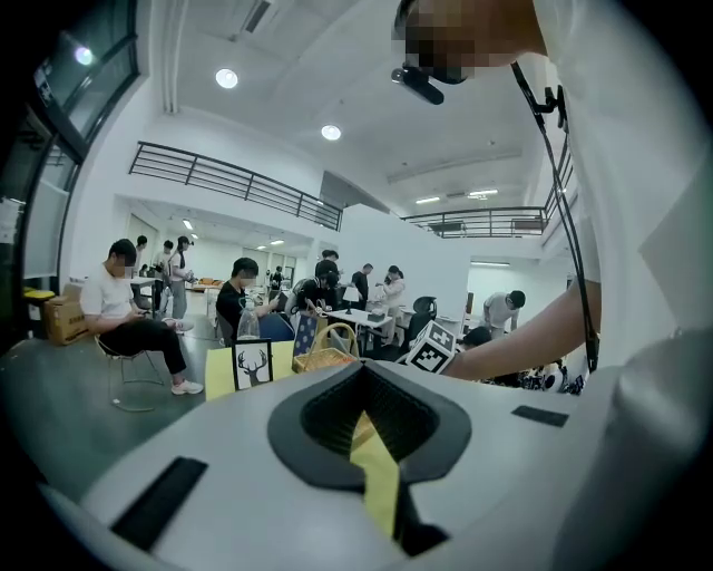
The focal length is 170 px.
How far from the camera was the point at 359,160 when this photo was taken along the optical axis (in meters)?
5.016

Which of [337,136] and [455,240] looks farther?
[455,240]

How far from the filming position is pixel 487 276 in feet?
14.852

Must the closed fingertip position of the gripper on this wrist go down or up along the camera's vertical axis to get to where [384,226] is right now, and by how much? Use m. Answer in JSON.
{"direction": "up", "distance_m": 1.447}

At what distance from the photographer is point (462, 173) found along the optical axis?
4.776m

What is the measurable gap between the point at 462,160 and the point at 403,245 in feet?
12.705

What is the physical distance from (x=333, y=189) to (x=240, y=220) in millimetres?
3427

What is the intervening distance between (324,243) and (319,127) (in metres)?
3.269

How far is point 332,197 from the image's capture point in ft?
18.352

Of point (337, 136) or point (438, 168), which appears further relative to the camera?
point (438, 168)

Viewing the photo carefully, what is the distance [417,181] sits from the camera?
5.812 m

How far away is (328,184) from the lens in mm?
5326

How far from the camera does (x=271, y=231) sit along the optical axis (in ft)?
13.807

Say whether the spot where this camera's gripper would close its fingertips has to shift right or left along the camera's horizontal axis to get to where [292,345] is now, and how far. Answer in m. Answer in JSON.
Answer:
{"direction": "left", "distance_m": 0.453}

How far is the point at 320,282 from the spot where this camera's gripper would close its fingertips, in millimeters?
2237

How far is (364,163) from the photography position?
5.207m

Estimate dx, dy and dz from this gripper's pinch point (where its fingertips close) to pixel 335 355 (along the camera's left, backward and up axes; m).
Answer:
(0.087, -0.446, -0.195)

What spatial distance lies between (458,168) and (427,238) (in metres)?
3.747

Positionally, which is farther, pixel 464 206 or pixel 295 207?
pixel 464 206

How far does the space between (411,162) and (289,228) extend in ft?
14.844

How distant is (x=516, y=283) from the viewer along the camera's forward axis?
13.025 feet

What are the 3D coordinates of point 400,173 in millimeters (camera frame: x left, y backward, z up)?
(-1538, -5523, 4072)

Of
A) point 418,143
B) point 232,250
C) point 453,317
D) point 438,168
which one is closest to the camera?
point 453,317

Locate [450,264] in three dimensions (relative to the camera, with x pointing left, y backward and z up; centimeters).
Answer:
(-177.8, -303.8, 36.1)

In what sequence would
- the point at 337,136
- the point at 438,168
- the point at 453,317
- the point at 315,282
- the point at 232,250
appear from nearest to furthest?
the point at 315,282
the point at 453,317
the point at 337,136
the point at 438,168
the point at 232,250

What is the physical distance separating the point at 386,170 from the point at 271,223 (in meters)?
4.436

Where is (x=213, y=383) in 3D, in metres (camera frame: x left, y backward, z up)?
(0.574, -0.487, -0.394)
